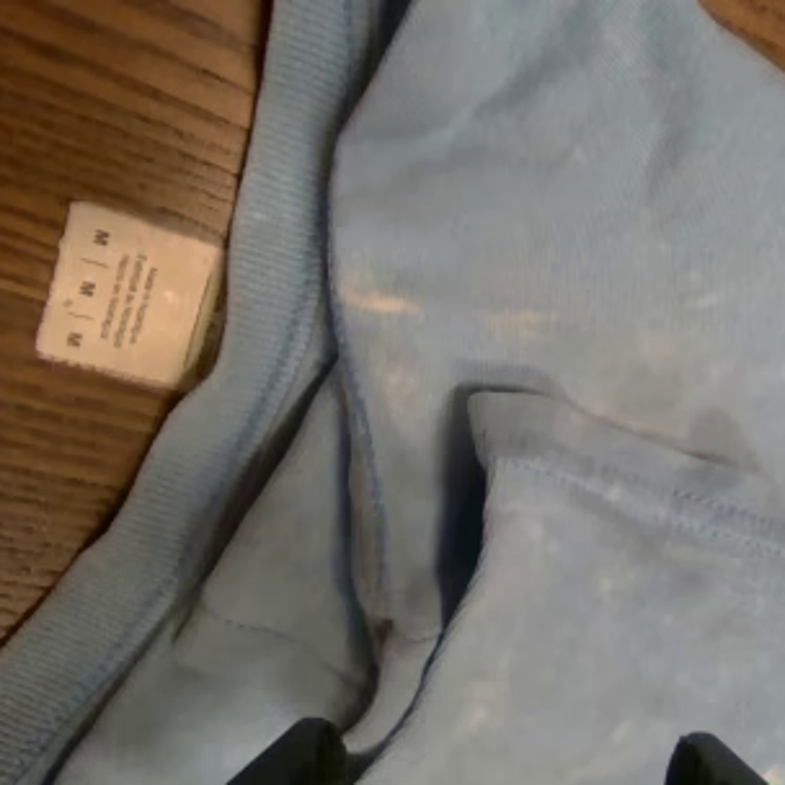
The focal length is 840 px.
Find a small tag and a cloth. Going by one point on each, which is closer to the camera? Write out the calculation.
Small tag: pixel (138, 282), depth ≈ 14.1 cm
Cloth: pixel (711, 429), depth ≈ 19.0 cm
Compare the depths: 14.1 < 19.0
Closer to the camera: small tag
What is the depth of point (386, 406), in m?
0.149
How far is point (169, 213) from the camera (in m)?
0.140
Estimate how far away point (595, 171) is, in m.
0.161
